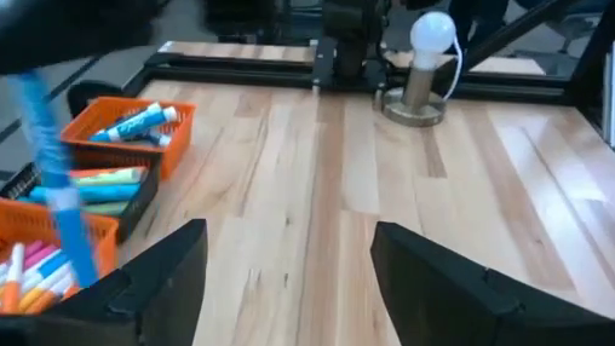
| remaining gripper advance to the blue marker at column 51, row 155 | 2.7 centimetres. |
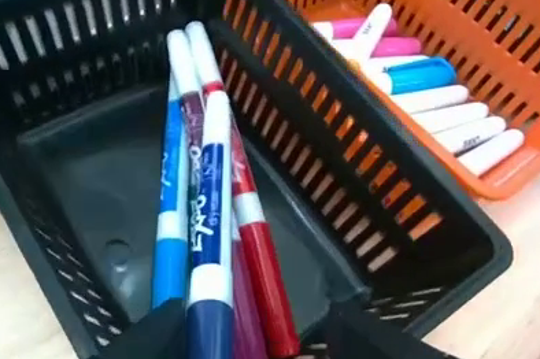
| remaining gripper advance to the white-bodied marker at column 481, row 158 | 9.9 centimetres. |
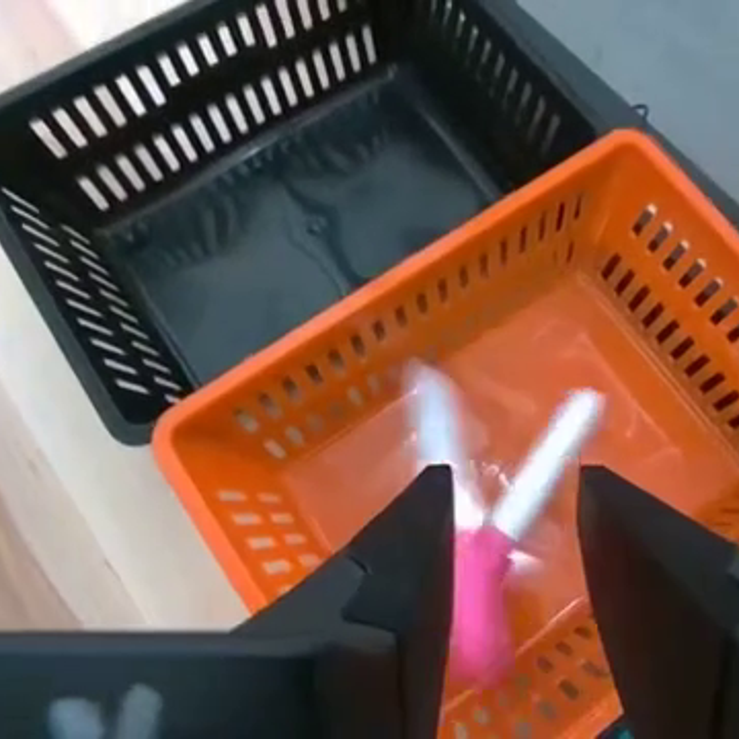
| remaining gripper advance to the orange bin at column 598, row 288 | 12.6 centimetres. |
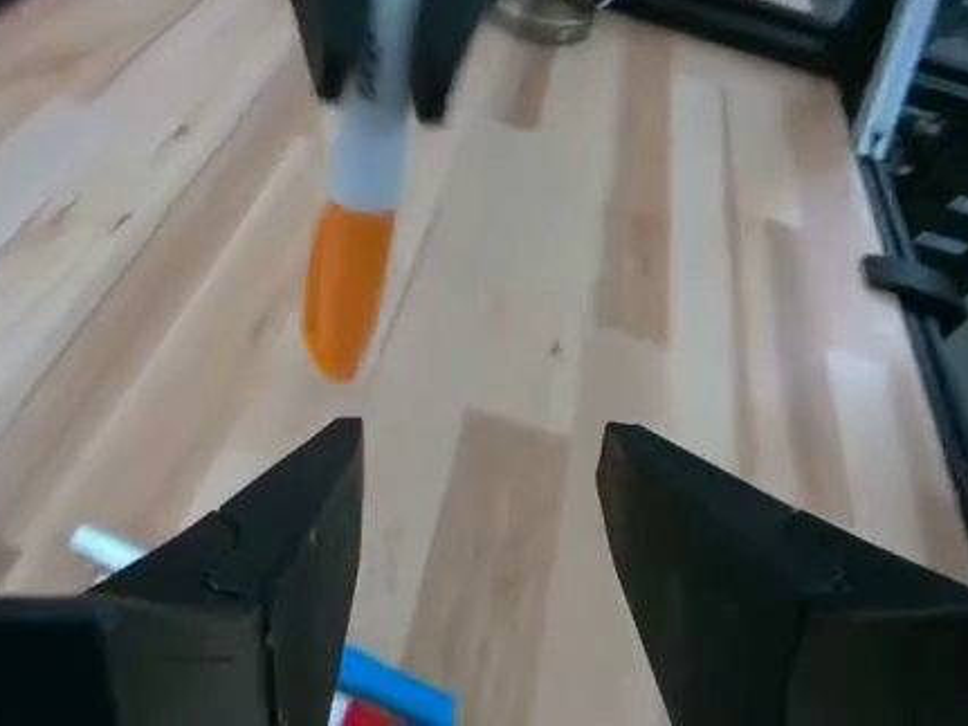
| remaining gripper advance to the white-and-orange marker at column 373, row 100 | 1.9 centimetres. |
